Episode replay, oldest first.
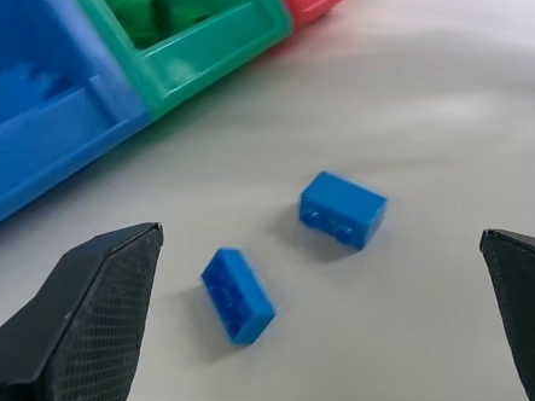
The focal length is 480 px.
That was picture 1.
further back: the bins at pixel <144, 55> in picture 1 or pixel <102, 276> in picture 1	bins at pixel <144, 55> in picture 1
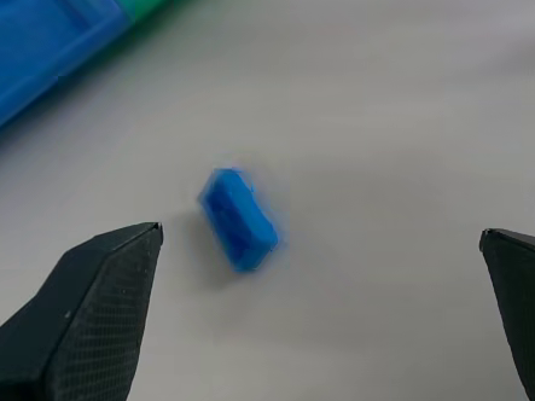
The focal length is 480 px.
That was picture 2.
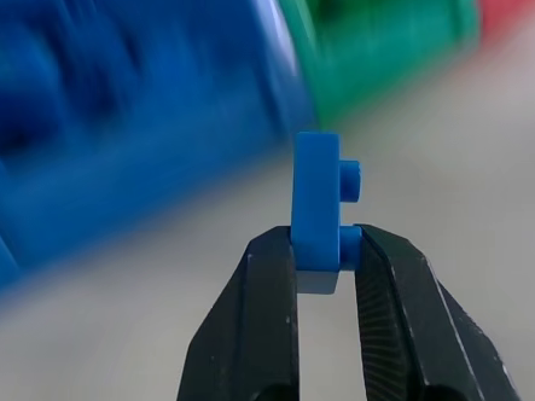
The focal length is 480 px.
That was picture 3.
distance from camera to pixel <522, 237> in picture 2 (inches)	3.5
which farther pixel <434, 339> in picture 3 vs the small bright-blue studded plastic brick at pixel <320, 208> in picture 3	small bright-blue studded plastic brick at pixel <320, 208> in picture 3
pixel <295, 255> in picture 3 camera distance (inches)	3.5
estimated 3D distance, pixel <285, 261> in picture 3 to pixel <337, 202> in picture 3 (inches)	0.8
